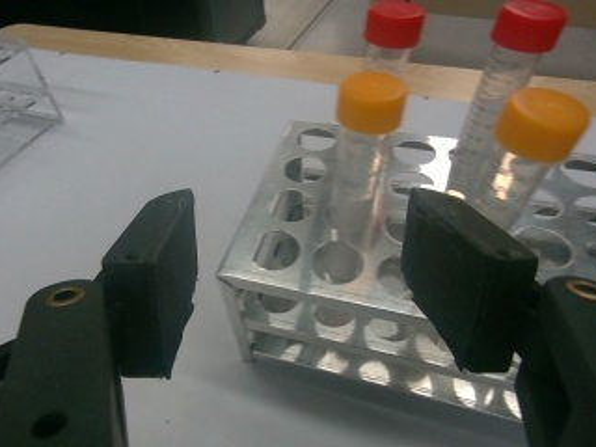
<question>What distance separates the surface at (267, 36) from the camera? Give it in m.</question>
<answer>2.059</answer>
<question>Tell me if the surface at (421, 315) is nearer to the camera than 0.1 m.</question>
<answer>no</answer>
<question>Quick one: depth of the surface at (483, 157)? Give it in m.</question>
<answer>0.176</answer>
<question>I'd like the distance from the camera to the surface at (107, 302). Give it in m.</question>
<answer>0.070</answer>
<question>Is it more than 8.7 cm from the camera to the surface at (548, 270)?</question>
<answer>yes</answer>
